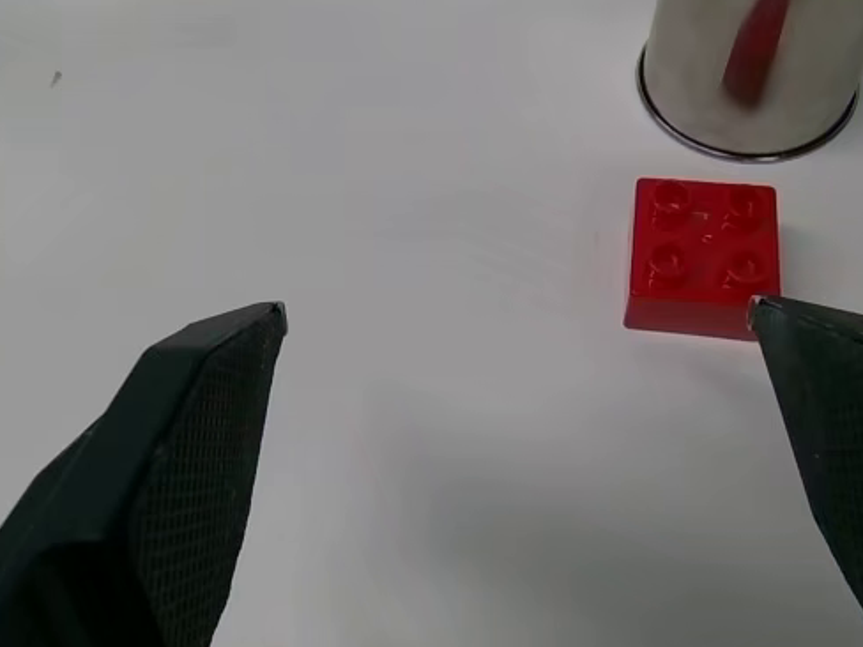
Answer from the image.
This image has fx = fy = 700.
> Is the block at (704, 255) small enough across to fit a 20 mm opening?
no
